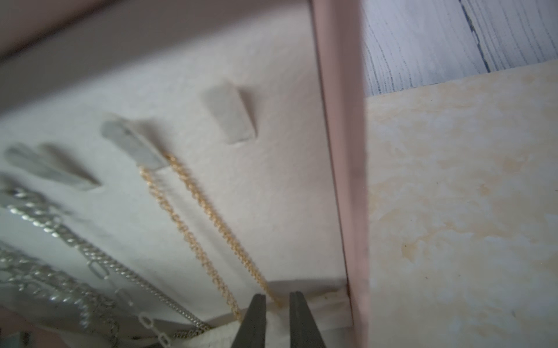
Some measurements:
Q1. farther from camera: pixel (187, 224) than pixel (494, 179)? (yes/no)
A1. no

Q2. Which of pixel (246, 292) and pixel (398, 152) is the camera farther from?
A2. pixel (398, 152)

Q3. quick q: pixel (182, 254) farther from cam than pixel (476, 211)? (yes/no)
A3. no

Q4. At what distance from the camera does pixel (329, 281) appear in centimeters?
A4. 9.9 cm

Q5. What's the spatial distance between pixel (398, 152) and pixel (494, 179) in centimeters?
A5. 9.7 cm

